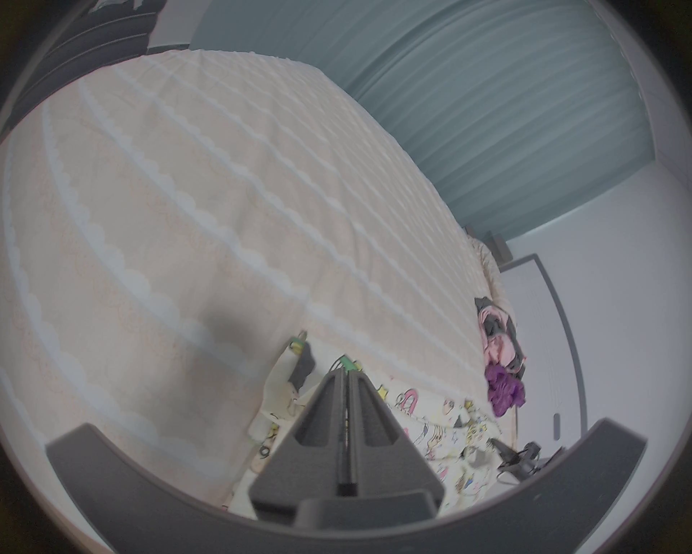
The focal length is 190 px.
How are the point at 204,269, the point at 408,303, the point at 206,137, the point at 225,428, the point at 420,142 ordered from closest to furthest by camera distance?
the point at 225,428 < the point at 204,269 < the point at 206,137 < the point at 408,303 < the point at 420,142

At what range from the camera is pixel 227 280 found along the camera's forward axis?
134 millimetres

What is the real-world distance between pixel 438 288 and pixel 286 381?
1.303 ft

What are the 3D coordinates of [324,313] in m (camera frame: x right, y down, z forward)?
(-0.020, 0.036, 0.185)

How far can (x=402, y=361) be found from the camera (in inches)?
9.24

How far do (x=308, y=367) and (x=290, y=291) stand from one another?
0.234 feet

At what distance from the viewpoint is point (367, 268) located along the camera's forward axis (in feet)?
0.85

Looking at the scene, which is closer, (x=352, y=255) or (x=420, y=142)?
(x=352, y=255)

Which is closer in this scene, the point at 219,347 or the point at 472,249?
the point at 219,347

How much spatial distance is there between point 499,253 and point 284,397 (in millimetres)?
1926

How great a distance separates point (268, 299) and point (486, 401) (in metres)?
0.69

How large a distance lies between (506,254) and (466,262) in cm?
102.8

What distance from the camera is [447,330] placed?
36.7 centimetres

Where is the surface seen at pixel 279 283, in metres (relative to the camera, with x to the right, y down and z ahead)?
(-0.059, 0.006, 0.165)

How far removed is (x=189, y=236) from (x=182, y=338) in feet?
0.26

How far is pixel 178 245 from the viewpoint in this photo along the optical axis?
0.378ft

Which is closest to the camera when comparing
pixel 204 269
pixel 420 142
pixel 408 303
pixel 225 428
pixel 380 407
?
pixel 380 407

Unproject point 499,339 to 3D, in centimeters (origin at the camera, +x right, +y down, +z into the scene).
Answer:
(55.2, 22.3, 52.7)

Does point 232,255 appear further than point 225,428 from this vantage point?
Yes

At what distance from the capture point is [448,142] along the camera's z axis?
3.237 feet

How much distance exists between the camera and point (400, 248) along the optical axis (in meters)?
0.35

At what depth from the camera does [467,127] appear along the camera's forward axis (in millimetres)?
872

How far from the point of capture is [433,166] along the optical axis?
1.14 metres
